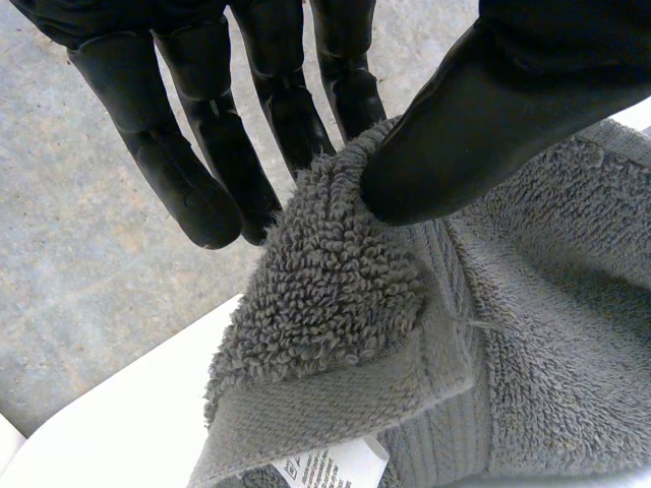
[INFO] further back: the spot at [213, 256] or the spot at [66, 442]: the spot at [213, 256]
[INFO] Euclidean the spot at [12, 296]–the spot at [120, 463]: 28.2 centimetres
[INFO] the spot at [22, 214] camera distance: 50.3 centimetres
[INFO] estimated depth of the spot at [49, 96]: 49.3 centimetres
